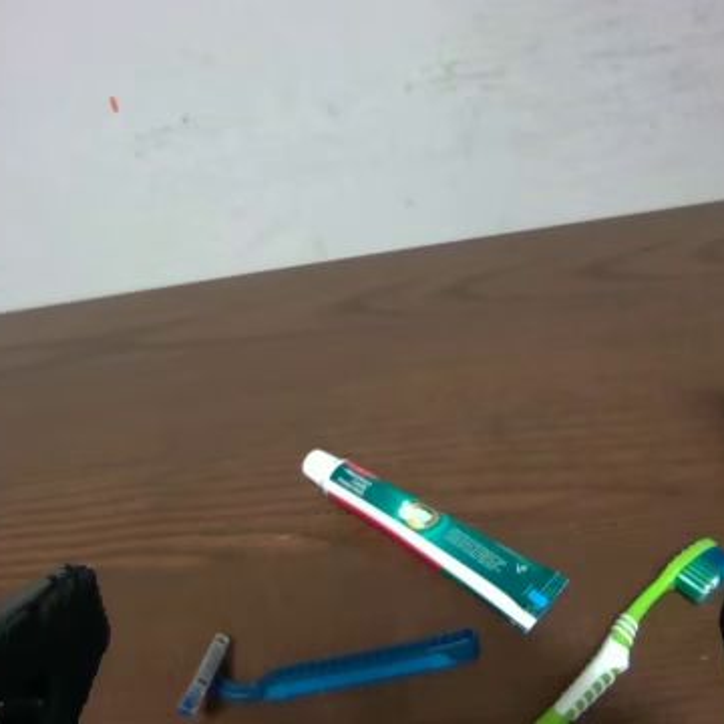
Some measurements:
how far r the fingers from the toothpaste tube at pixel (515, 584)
19.6 cm
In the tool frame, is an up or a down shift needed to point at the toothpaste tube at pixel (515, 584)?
down
